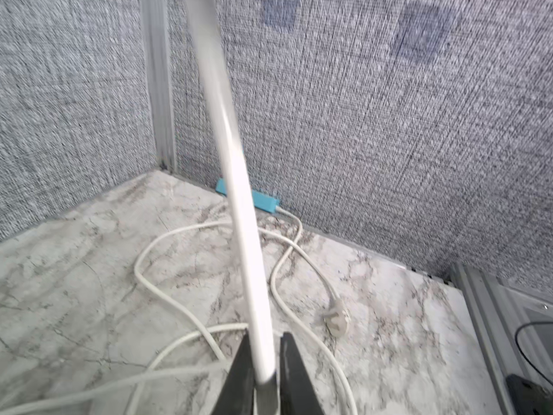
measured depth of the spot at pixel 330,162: 51 cm
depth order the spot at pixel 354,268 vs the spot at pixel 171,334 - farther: the spot at pixel 354,268
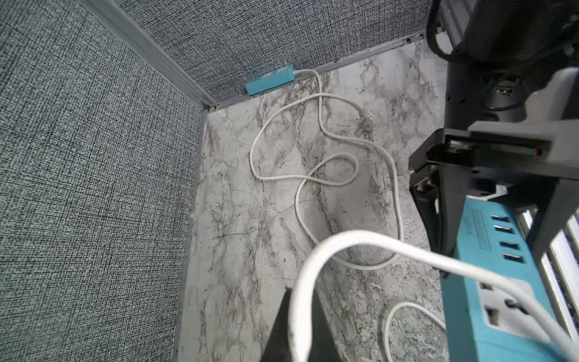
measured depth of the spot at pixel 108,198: 43 cm
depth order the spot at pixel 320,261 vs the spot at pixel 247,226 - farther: the spot at pixel 247,226
